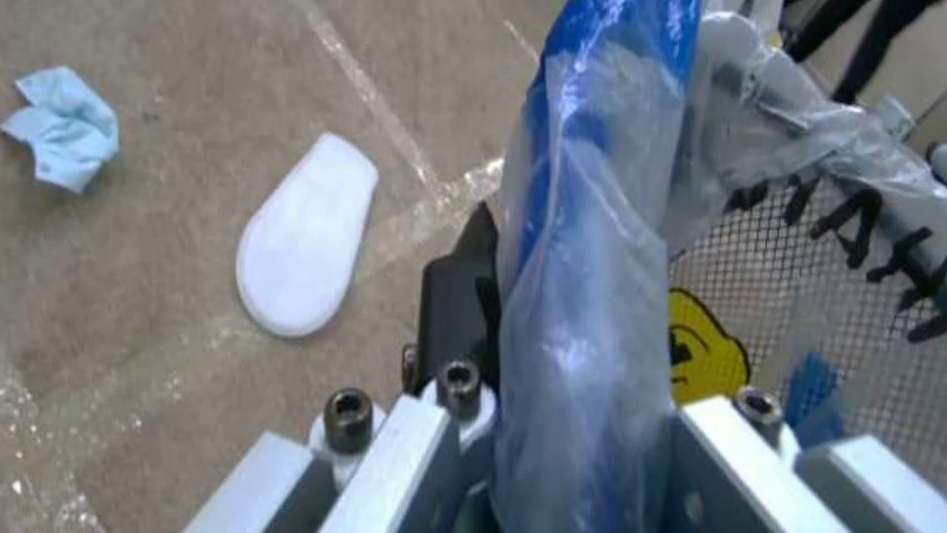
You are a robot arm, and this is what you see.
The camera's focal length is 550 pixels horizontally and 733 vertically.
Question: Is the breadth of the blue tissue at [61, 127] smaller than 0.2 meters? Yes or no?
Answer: yes

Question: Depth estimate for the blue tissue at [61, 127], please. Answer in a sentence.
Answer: That's 0.483 meters.

